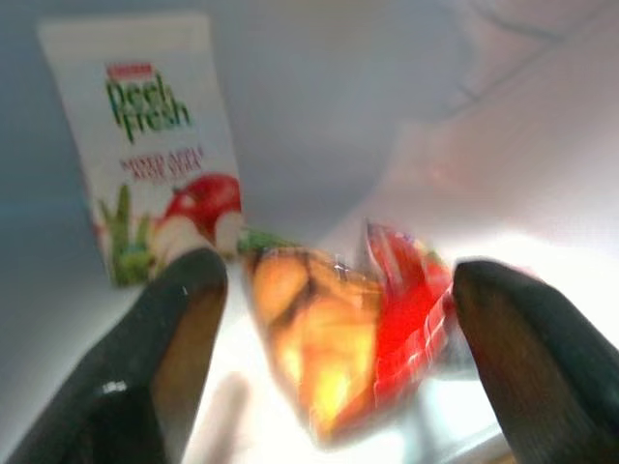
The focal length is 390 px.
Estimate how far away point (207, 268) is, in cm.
8.5
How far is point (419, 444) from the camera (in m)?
0.157
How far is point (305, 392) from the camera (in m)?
0.125
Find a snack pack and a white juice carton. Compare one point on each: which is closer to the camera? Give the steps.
Snack pack: at (353, 337), depth: about 13.1 cm
White juice carton: at (136, 79), depth: about 16.3 cm
Compare the depths: 13.1 < 16.3
Answer: snack pack
